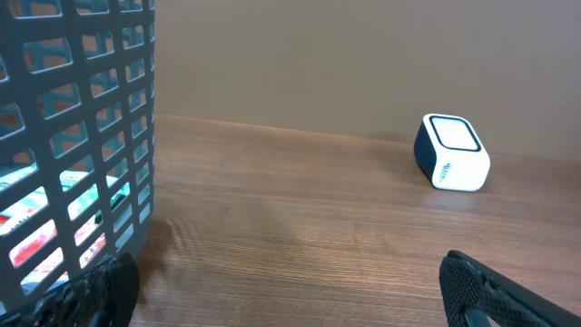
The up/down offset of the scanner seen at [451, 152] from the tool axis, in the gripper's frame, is 11.3 cm down.
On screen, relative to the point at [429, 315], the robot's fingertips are higher.
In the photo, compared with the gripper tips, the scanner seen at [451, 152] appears higher.
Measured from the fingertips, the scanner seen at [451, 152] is 44.5 cm away.
